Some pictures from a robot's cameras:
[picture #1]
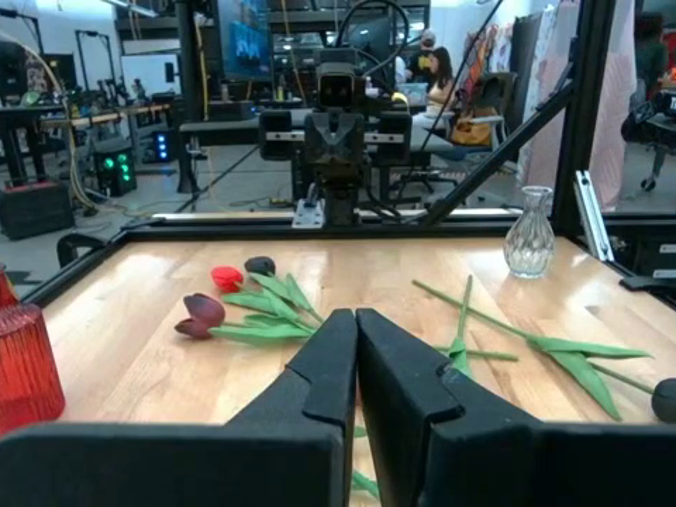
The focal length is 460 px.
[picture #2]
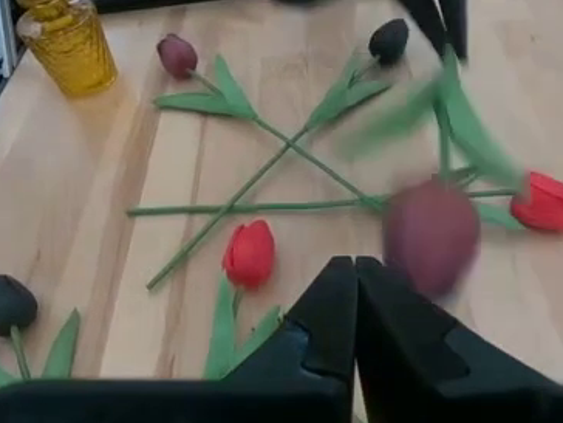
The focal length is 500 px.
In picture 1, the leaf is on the right.
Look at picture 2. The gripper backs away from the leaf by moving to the right.
